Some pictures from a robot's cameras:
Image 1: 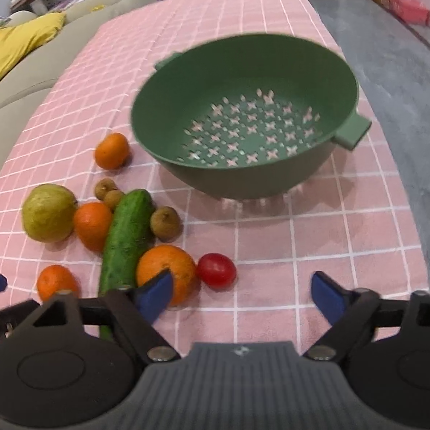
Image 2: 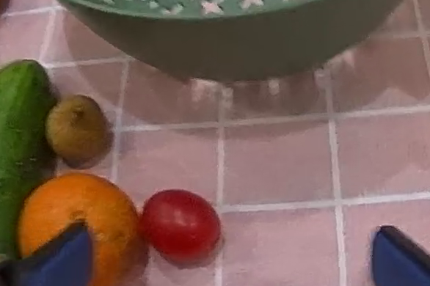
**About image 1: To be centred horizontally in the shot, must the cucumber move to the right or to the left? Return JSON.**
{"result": "right"}

